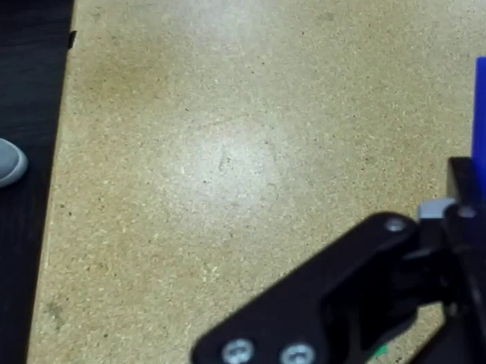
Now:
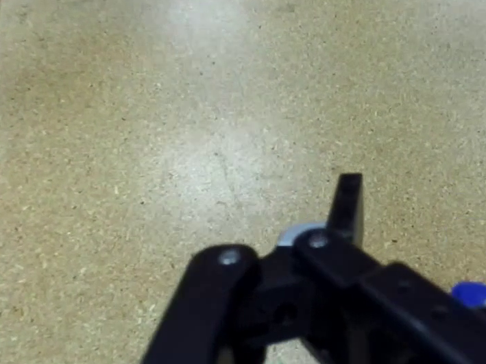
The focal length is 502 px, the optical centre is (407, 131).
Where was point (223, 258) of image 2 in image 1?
on the gripper
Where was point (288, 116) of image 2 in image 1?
[328, 112]
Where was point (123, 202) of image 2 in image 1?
[188, 180]
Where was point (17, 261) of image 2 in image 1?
[101, 226]
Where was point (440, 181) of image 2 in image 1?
hidden
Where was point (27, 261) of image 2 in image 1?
[109, 226]
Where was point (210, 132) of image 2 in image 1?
[261, 124]
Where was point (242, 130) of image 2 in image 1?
[288, 123]
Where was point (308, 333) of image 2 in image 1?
on the gripper
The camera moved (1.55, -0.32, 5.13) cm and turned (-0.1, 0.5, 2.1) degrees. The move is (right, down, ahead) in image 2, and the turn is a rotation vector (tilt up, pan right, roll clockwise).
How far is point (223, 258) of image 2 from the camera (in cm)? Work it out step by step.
Same point in image 1: it moves with the camera, so can't triangulate
Depth ~ 10.5 cm
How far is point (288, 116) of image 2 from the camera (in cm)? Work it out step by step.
Same point in image 1: (328, 112)
Lens distortion: small
With the camera's turn undone = (328, 112) rotated by (0.1, -0.5, -2.1) degrees = (323, 114)
Disparity in x = 323 - 288 = 35 px
Pixels from centre = 323 - 407 = -84 px
Depth = (focal length * move right - pixels from centre * move ahead) / disparity = (502 * 1.55 - (-84) * 5.13) / 35 = (778.1 - (-430.92)) / 35 = 1209.02 / 35 = 34.5 cm
